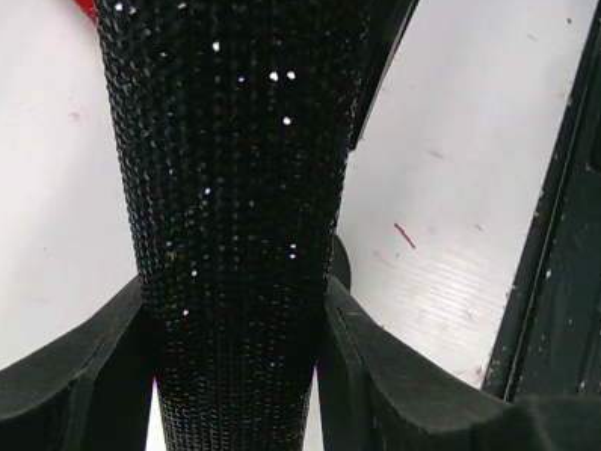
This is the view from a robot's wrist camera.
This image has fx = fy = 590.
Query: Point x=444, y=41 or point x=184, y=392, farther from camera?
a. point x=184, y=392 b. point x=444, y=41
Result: b
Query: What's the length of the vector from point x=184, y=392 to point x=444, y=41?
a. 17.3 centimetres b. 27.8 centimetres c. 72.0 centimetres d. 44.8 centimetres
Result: d
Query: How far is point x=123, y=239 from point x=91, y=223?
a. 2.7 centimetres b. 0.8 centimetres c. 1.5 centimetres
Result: a
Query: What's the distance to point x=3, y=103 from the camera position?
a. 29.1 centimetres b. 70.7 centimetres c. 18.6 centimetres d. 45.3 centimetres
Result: d
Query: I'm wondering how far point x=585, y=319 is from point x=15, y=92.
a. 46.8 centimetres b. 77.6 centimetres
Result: a
